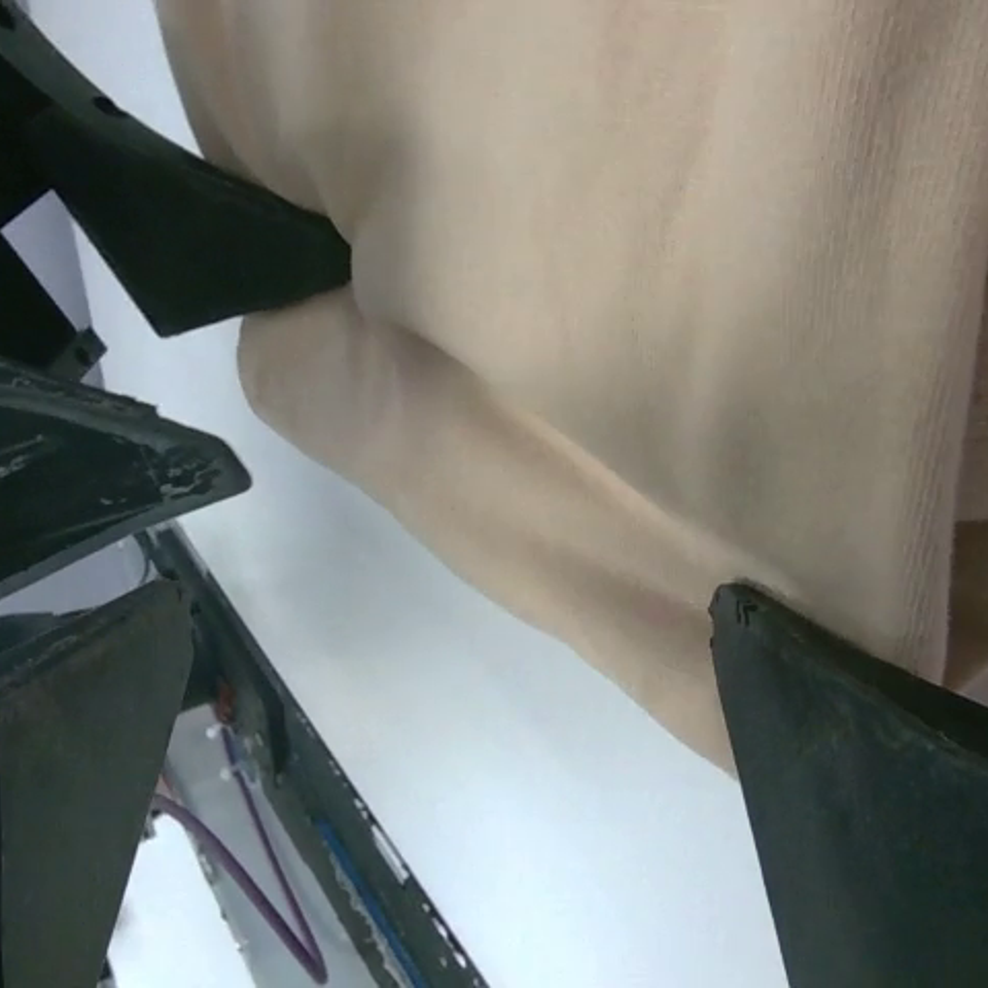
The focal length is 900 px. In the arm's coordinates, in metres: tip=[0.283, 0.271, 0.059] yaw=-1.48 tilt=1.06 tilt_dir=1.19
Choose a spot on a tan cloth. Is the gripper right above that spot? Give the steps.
Tan cloth: at (847, 289)
Spot straight below the gripper: (609, 547)
Gap right in the picture ≈ 0.047 m
Gap up in the picture ≈ 0.059 m
Picture right, in the arm's axes = (cos(yaw), sin(yaw)) = (cos(-1.48), sin(-1.48)) = (0.091, -0.996)
Picture up, in the arm's axes = (-sin(yaw), cos(yaw)) = (0.996, 0.091)
Move = gap right × picture right + gap up × picture up = 0.047 × (0.091, -0.996) + 0.059 × (0.996, 0.091) = (0.063, -0.041) m
Goal = tip + move = (0.283, 0.271) + (0.063, -0.041) = (0.346, 0.230) m
Length of the move = √(0.063² + (-0.041)²) = 0.075 m
Lined up (within 0.02 m)? 0.075 ≥ 0.02, so no
